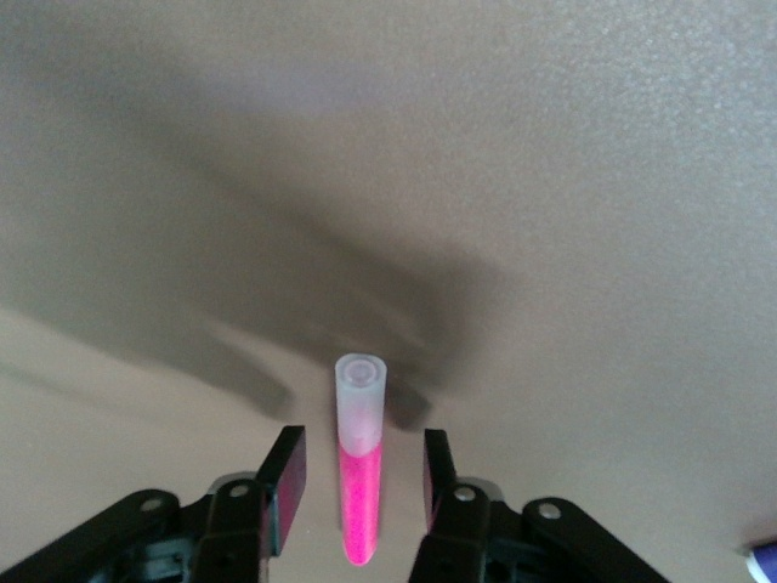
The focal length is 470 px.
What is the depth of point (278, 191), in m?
0.111
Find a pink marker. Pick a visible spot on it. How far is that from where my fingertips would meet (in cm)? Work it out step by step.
Where the fingertips would meet: at (362, 474), depth ≈ 16.4 cm
Pink marker: at (359, 373), depth ≈ 14.4 cm
Forward = object depth − fingertip depth = 14.4 − 16.4 = -2.0 cm
Right of the fingertips ≈ 0.1 cm
Down from the fingertips ≈ -3.9 cm
Straight-line distance = √(forward² + right² + down²) = √((-2.0)² + 0.1² + (-3.9)²) = 4.4 cm
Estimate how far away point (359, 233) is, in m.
0.117
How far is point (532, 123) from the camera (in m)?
0.096
